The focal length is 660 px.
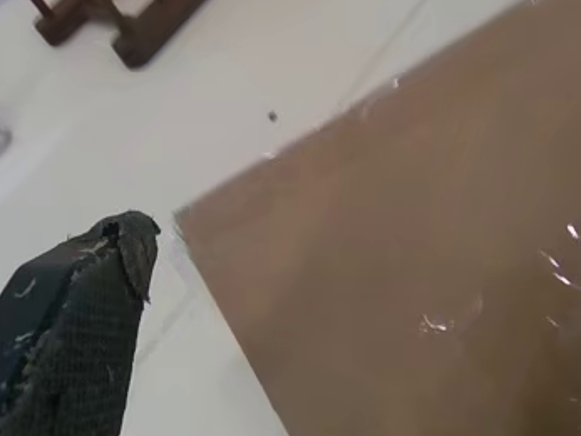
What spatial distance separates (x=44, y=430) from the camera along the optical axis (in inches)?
2.69

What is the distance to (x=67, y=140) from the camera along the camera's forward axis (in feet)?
1.375

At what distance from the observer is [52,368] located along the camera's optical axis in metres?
0.070

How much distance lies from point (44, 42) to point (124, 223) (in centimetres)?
45.5

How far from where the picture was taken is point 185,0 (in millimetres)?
435

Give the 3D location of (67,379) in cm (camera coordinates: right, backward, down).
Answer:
(-2.4, -7.4, 1.8)

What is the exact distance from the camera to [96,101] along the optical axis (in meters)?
0.432

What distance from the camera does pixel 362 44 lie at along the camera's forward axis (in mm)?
367

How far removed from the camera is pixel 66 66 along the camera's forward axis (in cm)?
47.0

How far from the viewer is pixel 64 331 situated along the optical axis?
0.073 meters

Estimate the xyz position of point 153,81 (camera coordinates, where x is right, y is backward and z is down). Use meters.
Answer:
(-0.087, -0.421, -0.087)

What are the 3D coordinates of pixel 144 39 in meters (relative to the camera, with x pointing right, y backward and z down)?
(-0.093, -0.424, -0.114)

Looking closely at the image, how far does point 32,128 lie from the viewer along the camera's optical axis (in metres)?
0.441
